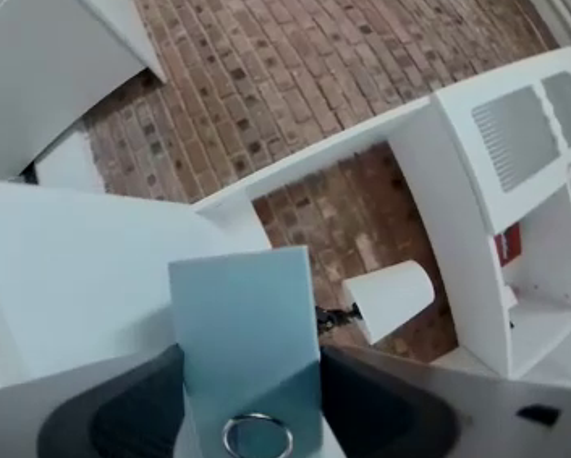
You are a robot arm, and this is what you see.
distance camera pixel 332,31
Roughly is fine.
Roughly 718 millimetres.
Which one is more in the foreground, pixel 117,97 or pixel 232,348?
Pixel 232,348.
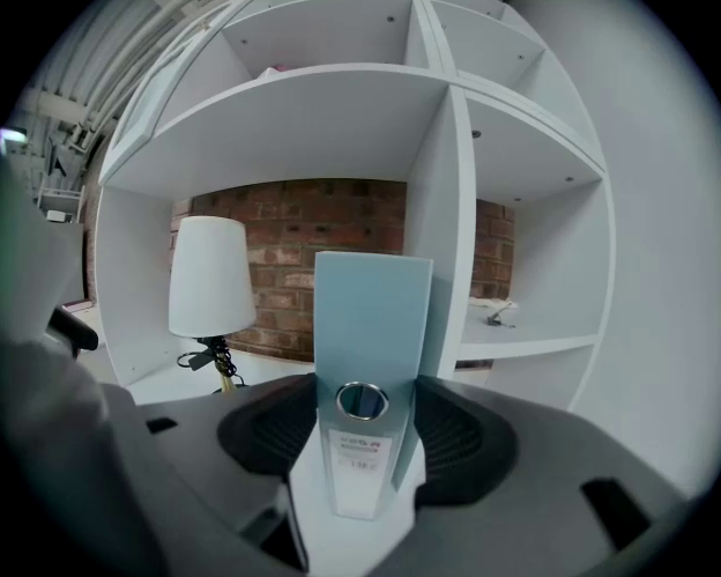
distance camera pixel 217,267
Roughly is fine.
Roughly 213 millimetres.
Which one is more in the foreground, pixel 350,429 or the vertical divider @ 438,227?
Pixel 350,429.
